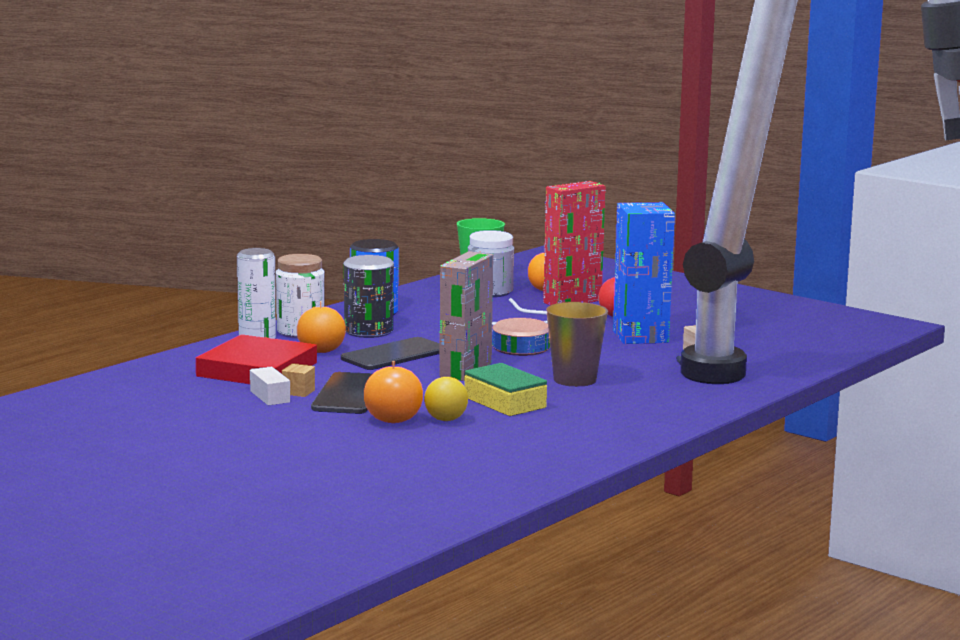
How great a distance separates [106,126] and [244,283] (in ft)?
12.304

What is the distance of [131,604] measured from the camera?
1838mm

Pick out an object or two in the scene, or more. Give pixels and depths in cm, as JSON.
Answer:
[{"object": "block", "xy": [300, 379], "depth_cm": 247.3}]

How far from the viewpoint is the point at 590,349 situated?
2522 millimetres

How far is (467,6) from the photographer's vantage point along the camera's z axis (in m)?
5.887

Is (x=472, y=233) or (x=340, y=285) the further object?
(x=340, y=285)

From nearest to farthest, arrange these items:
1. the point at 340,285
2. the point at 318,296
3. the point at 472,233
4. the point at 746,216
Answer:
1. the point at 746,216
2. the point at 318,296
3. the point at 472,233
4. the point at 340,285

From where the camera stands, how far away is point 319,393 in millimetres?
2467

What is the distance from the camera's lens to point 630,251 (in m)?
2.702

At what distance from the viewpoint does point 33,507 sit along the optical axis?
6.833 feet

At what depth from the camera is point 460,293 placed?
2523 mm

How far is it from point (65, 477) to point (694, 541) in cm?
232.4

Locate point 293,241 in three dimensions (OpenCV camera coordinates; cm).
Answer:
(-62.5, -26.3, 622.8)

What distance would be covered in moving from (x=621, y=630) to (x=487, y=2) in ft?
8.705

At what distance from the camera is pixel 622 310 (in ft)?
8.984

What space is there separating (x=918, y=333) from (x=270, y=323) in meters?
0.976

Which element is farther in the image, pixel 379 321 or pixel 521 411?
pixel 379 321

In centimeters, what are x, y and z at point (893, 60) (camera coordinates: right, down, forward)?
(125.3, -78.7, 563.7)
